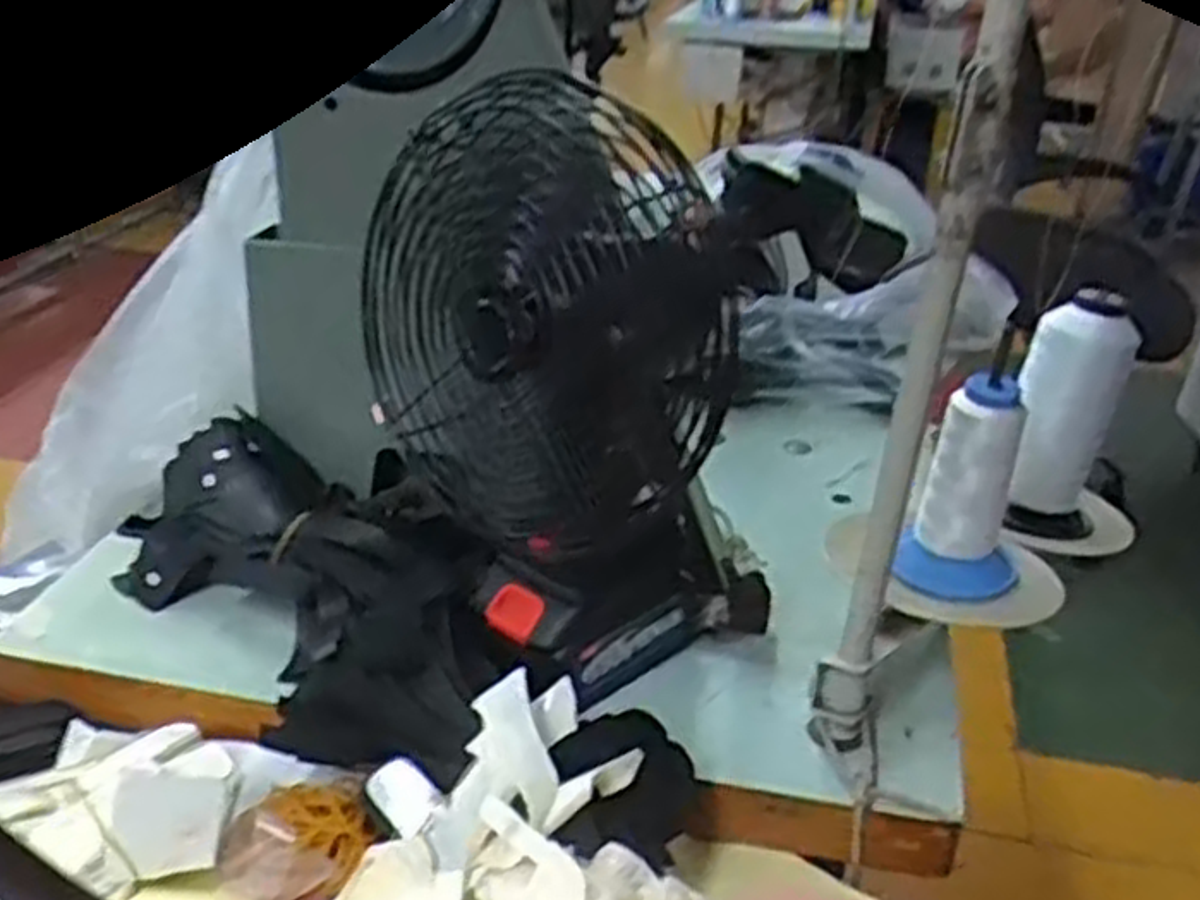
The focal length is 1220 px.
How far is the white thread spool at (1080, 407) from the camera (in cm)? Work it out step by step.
Opposite edges: (1081, 289), (1073, 557)
Physical size ≈ 16.5 cm
Size in the image = sqrt((1081 - 1073)^2 + (557 - 289)^2) = 268 px
Distance = focal length * physical size / size in the image = 1220 * 16.5 / 268 = 75.1 cm
